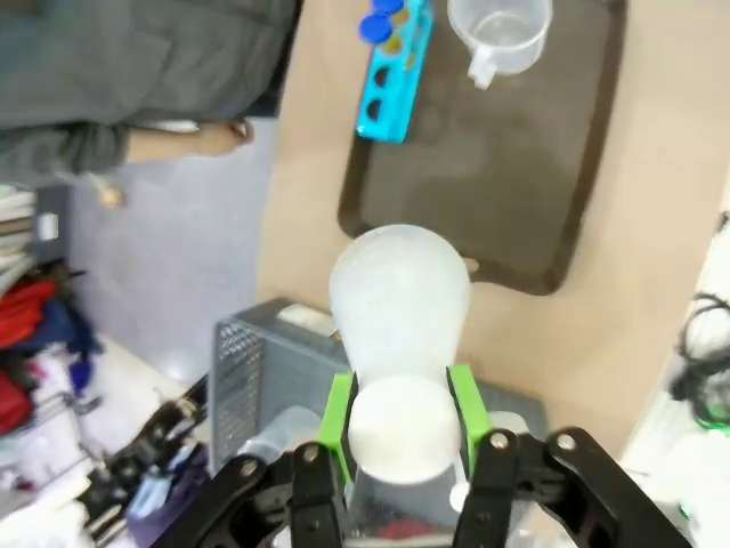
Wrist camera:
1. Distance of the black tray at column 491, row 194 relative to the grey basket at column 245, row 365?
~0.422 meters
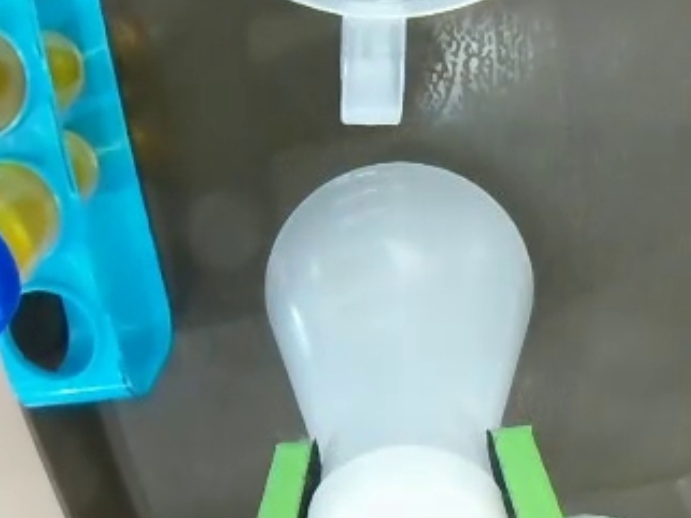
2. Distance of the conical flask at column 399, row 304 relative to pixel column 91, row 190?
~0.098 meters
